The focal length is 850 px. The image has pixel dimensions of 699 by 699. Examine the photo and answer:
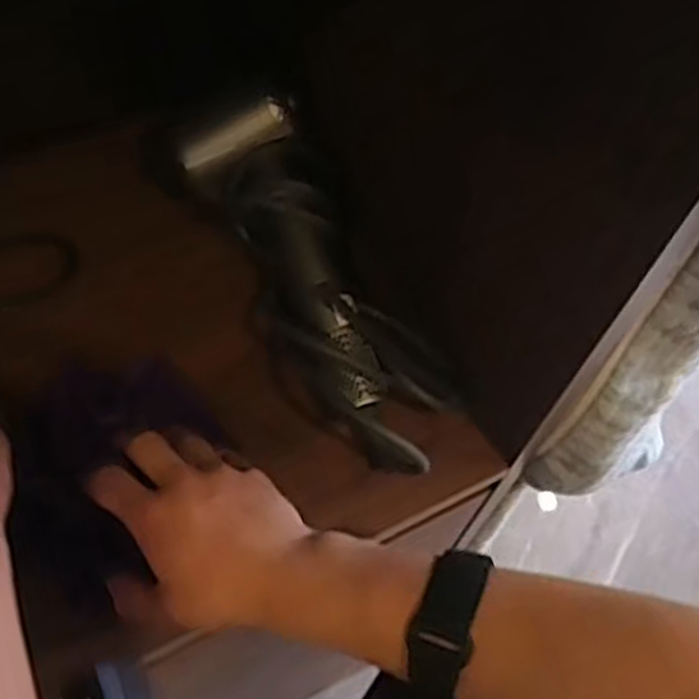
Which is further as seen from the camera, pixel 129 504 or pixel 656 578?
pixel 656 578

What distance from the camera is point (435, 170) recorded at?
522 millimetres

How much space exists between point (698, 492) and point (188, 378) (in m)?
1.250

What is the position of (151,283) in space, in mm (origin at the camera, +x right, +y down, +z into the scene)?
(-135, -46, 578)

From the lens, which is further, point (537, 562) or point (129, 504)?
point (537, 562)

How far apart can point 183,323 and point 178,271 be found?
1.68 inches

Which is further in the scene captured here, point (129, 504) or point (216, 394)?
point (216, 394)

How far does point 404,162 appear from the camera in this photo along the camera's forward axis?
1.750 ft

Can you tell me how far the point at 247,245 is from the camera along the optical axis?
23.35 inches

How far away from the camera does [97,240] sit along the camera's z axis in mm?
587

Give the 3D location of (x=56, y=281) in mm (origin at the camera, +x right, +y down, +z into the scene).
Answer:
(-196, -45, 566)

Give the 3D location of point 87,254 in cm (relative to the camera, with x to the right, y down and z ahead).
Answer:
(-18.1, -6.5, 58.2)

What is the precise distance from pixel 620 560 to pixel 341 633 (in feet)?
3.974

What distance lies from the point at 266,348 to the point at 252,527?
0.166 m

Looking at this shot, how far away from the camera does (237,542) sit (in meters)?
0.411

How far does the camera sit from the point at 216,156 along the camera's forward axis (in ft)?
1.814

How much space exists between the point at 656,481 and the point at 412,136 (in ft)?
3.959

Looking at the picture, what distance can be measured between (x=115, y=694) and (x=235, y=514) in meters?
0.100

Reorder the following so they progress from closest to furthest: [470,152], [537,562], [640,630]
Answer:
[640,630]
[470,152]
[537,562]

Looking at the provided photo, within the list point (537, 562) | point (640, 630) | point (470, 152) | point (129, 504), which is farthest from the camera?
point (537, 562)

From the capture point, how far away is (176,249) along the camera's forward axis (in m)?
0.591

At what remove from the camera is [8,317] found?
0.543 meters

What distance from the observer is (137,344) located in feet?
1.819
